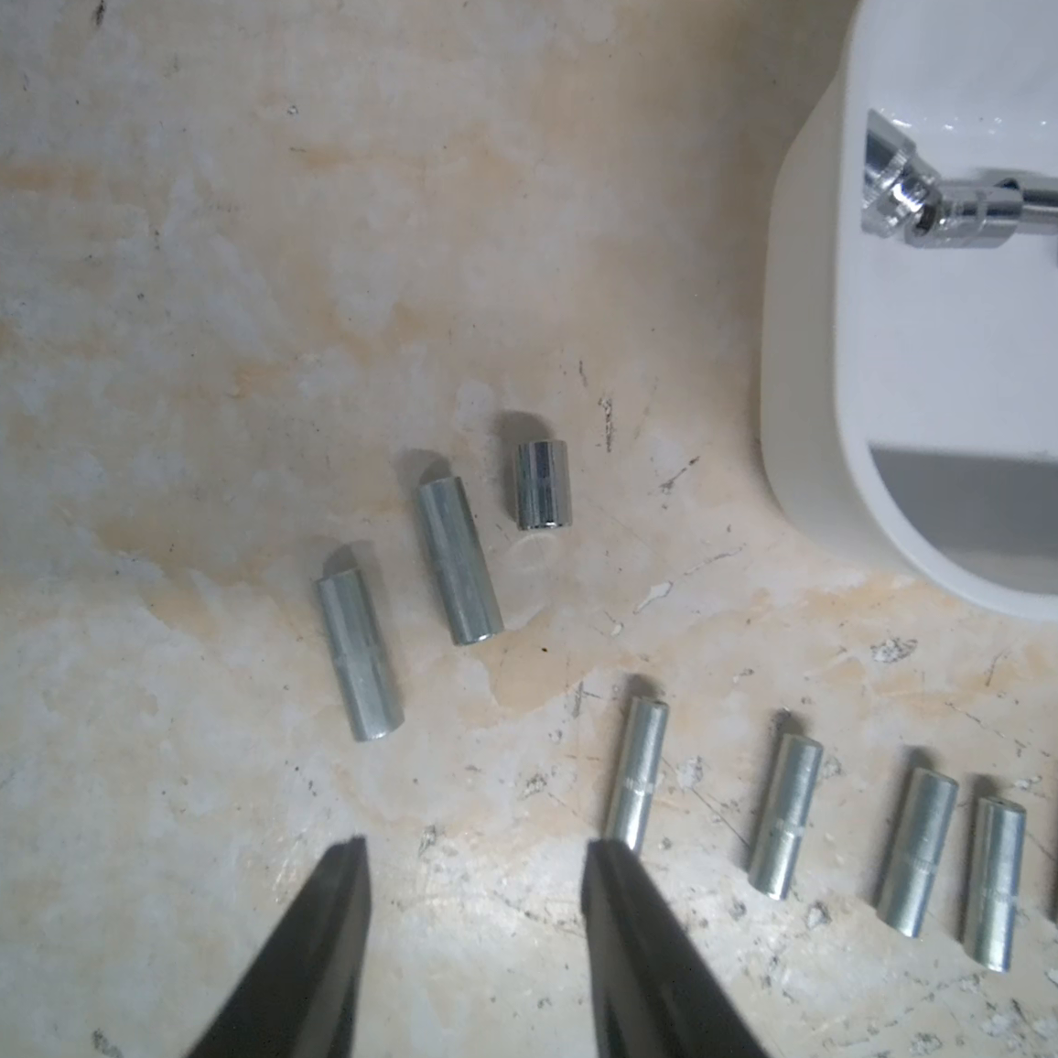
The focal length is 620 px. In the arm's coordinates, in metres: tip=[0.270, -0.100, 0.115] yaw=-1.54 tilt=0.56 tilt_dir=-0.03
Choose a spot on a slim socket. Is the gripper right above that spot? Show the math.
Slim socket: at (799, 752)
Going straight down, the gripper lands at: (482, 721)
Gap right in the image ~ 0.100 m
Gap up in the image ~ -0.008 m
Image right, in the arm's axes = (cos(yaw), sin(yaw)) = (cos(-1.54), sin(-1.54)) = (0.031, -1.000)
Image up, in the arm's axes = (-sin(yaw), cos(yaw)) = (1.000, 0.031)
Move = gap right * image right + gap up * image up = 0.100 * (0.031, -1.000) + (-0.008) * (1.000, 0.031) = (-0.005, -0.100) m
Target = tip + move = (0.270, -0.100) + (-0.005, -0.100) = (0.265, -0.200) m
Distance to move = sqrt((-0.005)**2 + (-0.100)**2) = 0.100 m
Lined up (within 0.02 m)? 0.100 >= 0.02, so no
